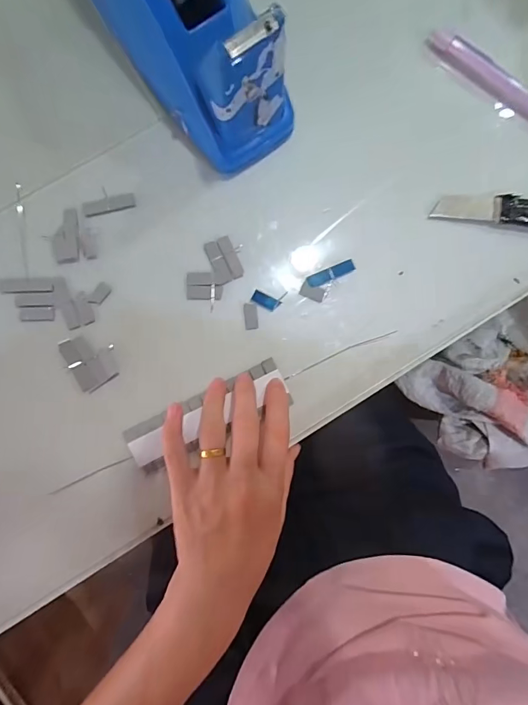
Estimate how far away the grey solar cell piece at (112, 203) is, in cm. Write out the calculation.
Edges: (81, 211), (135, 198)
Real size ≈ 4.2 cm
Size in pixels = √((135 - 81)² + (211 - 198)²) = 56 px
Focal length ≈ 400 px
Distance = focal length × real size / size in pixels = 400 × 4.2 / 56 = 30.0 cm
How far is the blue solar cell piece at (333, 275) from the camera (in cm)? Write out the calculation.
Edges: (307, 284), (354, 264)
Real size ≈ 4.0 cm
Size in pixels = √((354 - 307)² + (284 - 264)²) = 51 px
Distance = focal length × real size / size in pixels = 400 × 4.0 / 51 = 31.4 cm
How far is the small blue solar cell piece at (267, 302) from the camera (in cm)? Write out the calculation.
Edges: (252, 294), (278, 306)
Real size ≈ 2.2 cm
Size in pixels = √((278 - 252)² + (306 - 294)²) = 29 px
Distance = focal length × real size / size in pixels = 400 × 2.2 / 29 = 30.3 cm
